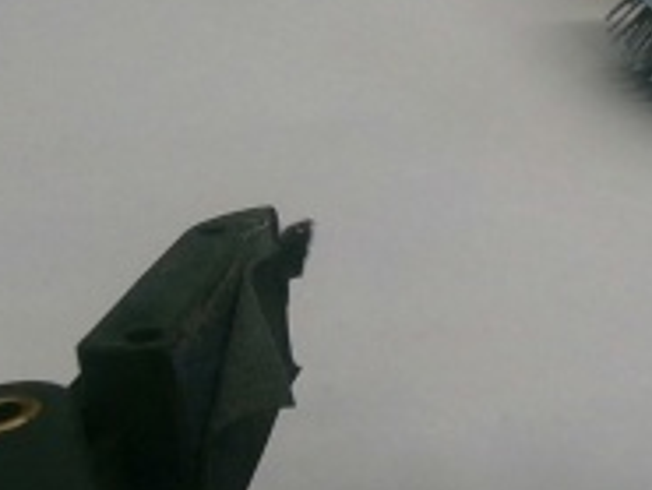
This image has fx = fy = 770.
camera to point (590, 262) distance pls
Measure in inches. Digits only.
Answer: 7.7
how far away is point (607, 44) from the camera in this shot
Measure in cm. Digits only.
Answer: 28.9
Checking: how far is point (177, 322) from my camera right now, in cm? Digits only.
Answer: 8.1
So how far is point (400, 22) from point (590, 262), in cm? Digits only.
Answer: 13.1
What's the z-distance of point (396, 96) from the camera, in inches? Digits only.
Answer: 9.8
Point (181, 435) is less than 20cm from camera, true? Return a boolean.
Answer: true
